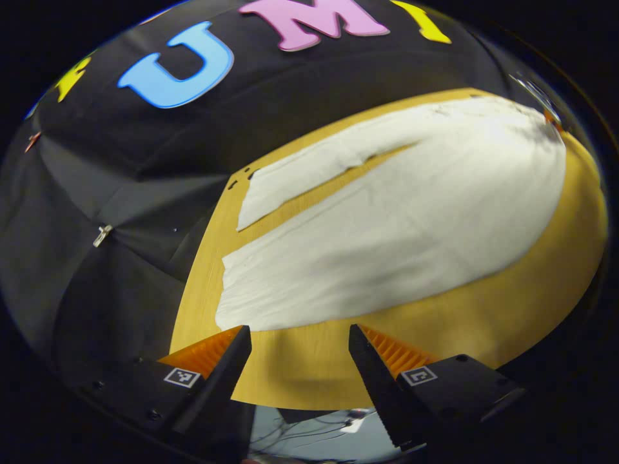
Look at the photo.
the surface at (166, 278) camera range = 62.2 centimeters.
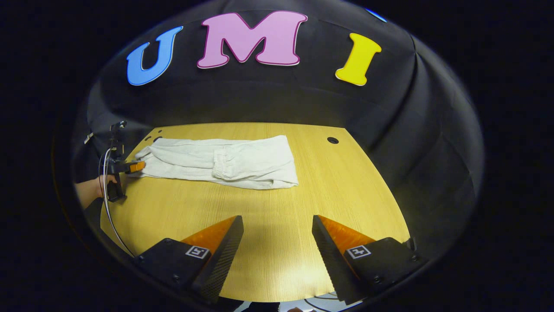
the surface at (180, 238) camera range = 23.3 centimeters.
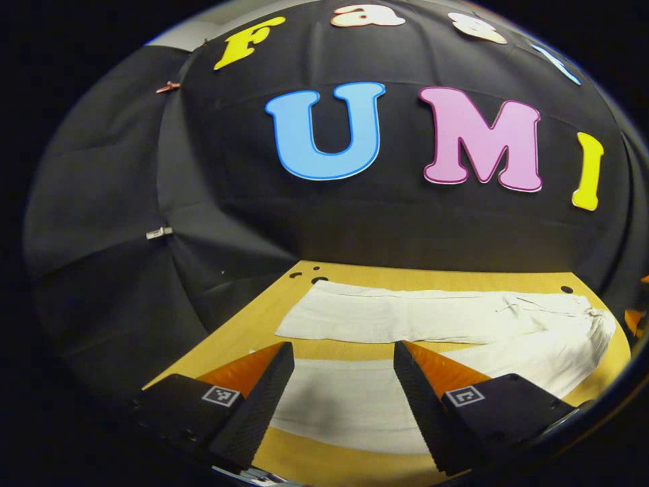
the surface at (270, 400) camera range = 8.7 centimeters.
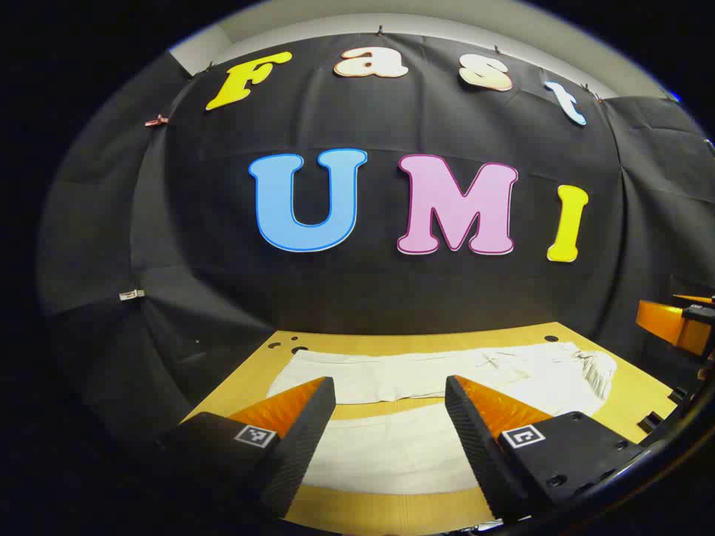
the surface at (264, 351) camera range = 63.8 centimeters.
